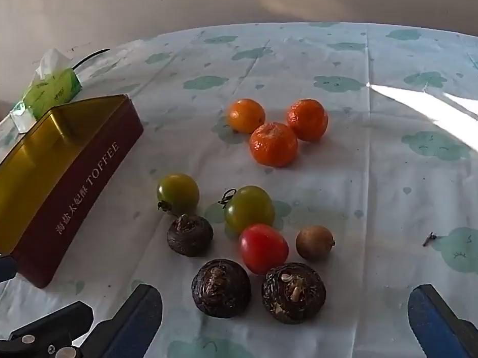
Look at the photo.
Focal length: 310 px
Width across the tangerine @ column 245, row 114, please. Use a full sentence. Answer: The tangerine @ column 245, row 114 is approximately 3.9 centimetres in width.
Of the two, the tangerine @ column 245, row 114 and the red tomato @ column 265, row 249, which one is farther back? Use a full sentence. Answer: Checking the tangerine @ column 245, row 114 against the red tomato @ column 265, row 249, the farther from the camera turns out to be the tangerine.
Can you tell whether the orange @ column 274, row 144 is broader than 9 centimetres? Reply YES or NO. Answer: NO
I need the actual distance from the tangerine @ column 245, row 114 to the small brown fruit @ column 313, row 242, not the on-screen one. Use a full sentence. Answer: Measured point to point, the tangerine @ column 245, row 114 and the small brown fruit @ column 313, row 242 are 16.1 centimetres apart.
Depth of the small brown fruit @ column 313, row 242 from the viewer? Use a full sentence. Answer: Relative to the camera, the small brown fruit @ column 313, row 242 sits at a depth of 20.2 centimetres.
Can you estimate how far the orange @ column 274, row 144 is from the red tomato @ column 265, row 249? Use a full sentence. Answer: The Euclidean distance from the red tomato @ column 265, row 249 to the orange @ column 274, row 144 measures 10.2 centimetres.
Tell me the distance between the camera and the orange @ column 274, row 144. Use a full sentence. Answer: From where the picture was taken, the orange @ column 274, row 144 is about 26.1 centimetres away.
